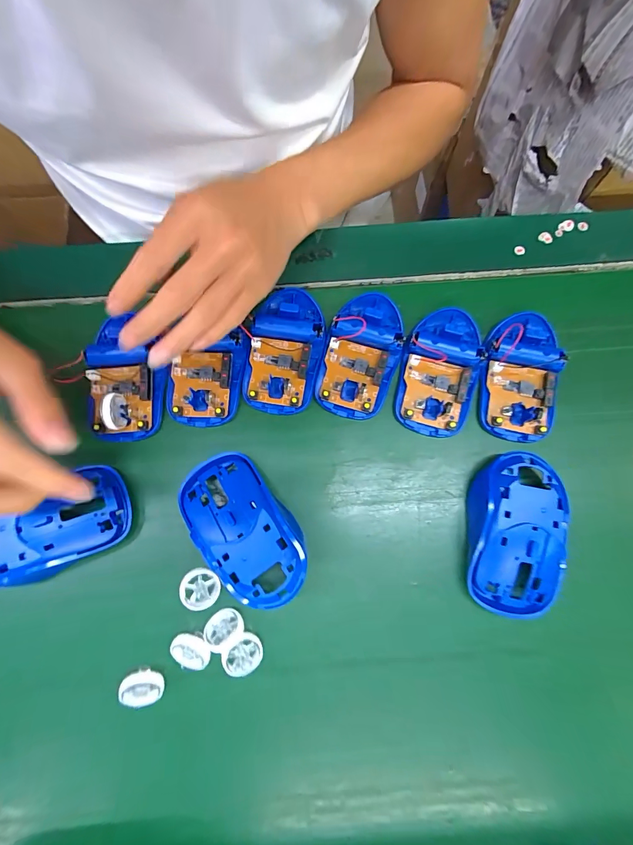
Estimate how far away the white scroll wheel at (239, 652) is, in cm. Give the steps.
Edge pixels: (243, 631), (243, 677)
Actual size ≈ 2.9 cm
Size in the image = 677 - 631 = 46 px
Focal length ≈ 370 px
Depth = focal length · actual size / size in the image = 370 · 2.9 / 46 = 23.3 cm
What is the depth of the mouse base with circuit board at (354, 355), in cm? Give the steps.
Edge pixels: (380, 292), (347, 418)
Actual size ≈ 9.7 cm
Size in the image = √((380 - 347)² + (418 - 292)²) = 130 px
Depth = focal length · actual size / size in the image = 370 · 9.7 / 130 = 27.6 cm
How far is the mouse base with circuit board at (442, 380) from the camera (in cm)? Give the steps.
Edge pixels: (453, 307), (425, 435)
Actual size ≈ 9.8 cm
Size in the image = √((453 - 425)² + (435 - 307)²) = 131 px
Depth = focal length · actual size / size in the image = 370 · 9.8 / 131 = 27.7 cm
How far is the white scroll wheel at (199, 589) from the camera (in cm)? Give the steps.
Edge pixels: (199, 567), (199, 611)
Actual size ≈ 2.9 cm
Size in the image = 611 - 567 = 44 px
Depth = focal length · actual size / size in the image = 370 · 2.9 / 44 = 24.4 cm
